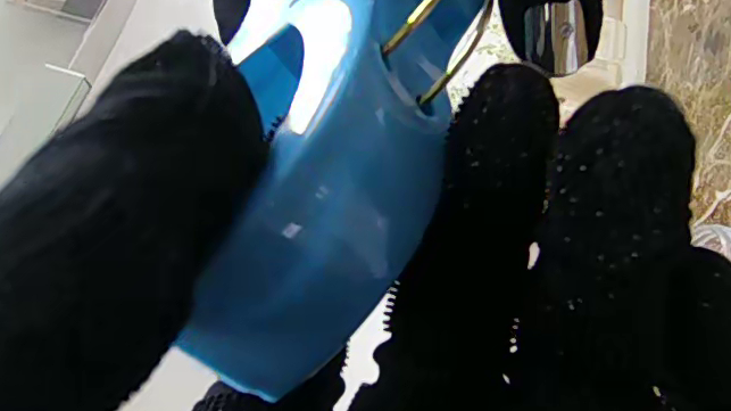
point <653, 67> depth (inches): 26.2
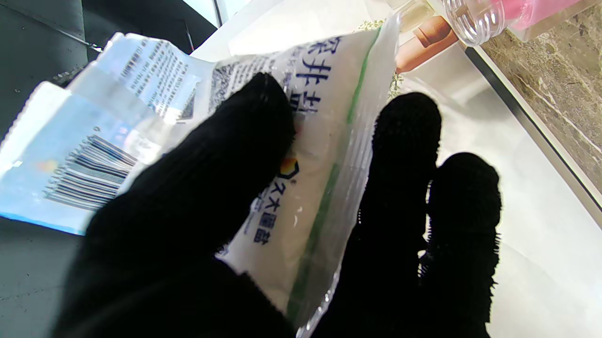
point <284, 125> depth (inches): 3.1
